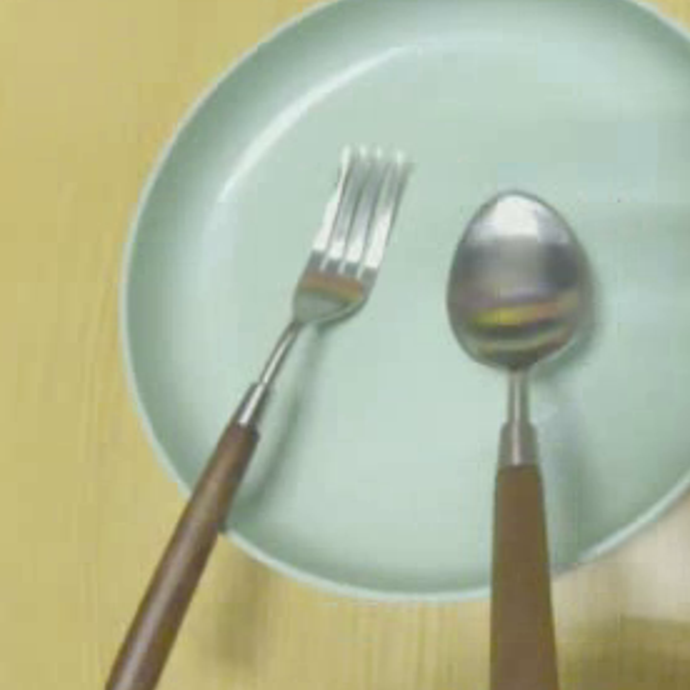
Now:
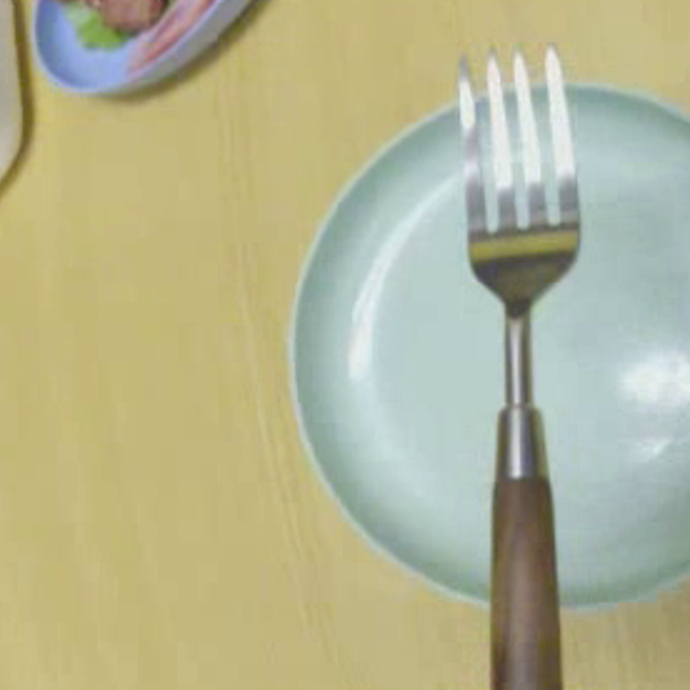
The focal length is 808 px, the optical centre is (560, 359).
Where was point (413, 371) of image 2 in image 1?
[267, 264]
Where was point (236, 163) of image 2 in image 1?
[176, 16]
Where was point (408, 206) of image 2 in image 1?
[327, 74]
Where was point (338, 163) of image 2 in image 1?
[278, 30]
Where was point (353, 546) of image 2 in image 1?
[140, 460]
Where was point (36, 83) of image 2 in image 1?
out of view
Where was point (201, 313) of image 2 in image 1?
[78, 166]
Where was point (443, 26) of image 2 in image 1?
out of view
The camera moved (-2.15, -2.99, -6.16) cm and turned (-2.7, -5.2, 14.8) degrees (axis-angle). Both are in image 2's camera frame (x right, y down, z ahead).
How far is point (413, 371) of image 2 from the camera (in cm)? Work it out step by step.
Same point in image 1: (267, 264)
Lens distortion: too large to triangulate
Estimated depth ≈ 31.6 cm
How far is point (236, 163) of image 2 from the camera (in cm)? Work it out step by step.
Same point in image 1: (176, 16)
Lens distortion: too large to triangulate
Estimated depth ≈ 36.0 cm
